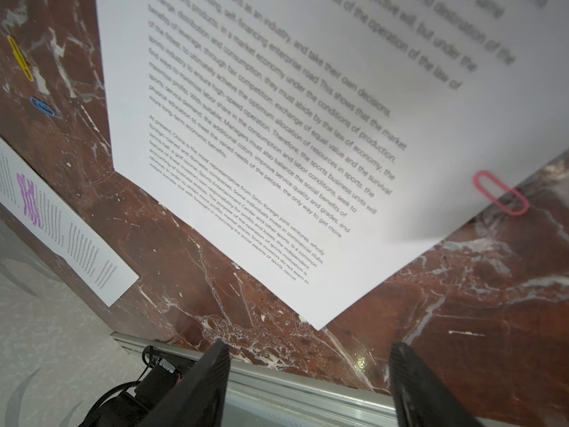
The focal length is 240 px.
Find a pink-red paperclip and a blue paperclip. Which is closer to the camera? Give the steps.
Pink-red paperclip: pixel (485, 174), depth ≈ 9.4 cm
Blue paperclip: pixel (37, 103), depth ≈ 20.8 cm
Comparison: 9.4 < 20.8
Closer: pink-red paperclip
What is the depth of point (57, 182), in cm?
27.9
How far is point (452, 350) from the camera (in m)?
0.150
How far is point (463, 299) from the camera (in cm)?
12.8
